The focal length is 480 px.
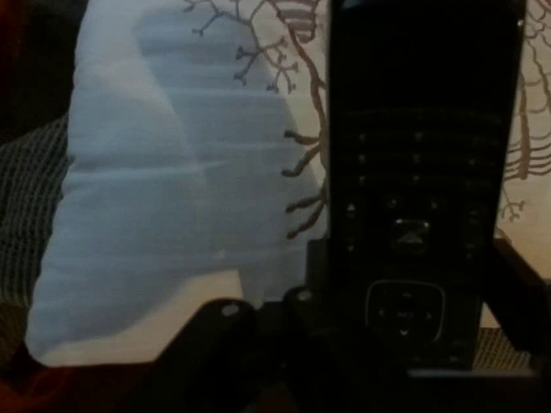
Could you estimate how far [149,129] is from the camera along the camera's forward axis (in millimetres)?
242

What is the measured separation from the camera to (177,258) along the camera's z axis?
0.763 ft

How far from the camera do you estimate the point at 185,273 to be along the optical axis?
233 millimetres

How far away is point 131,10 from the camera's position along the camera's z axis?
0.268 metres

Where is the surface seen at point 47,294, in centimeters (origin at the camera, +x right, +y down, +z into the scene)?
(-10.7, 4.2, 23.7)

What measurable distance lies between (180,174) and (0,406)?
21.5cm

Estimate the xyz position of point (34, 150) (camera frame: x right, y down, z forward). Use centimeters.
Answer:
(-16.1, -3.7, 33.8)

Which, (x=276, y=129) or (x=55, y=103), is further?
(x=55, y=103)

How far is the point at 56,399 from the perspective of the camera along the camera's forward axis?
49.1 cm

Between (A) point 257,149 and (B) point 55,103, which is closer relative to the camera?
(A) point 257,149

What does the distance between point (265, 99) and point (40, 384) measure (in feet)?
0.953

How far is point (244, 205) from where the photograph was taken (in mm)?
234

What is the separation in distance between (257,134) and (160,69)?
0.060m

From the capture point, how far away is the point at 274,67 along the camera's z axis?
24.7 centimetres

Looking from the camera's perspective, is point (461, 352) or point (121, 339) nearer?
point (461, 352)

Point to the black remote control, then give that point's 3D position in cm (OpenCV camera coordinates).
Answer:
(417, 169), at (4.1, -1.1, 13.6)

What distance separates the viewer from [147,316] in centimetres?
23.4

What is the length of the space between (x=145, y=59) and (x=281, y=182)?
95 mm
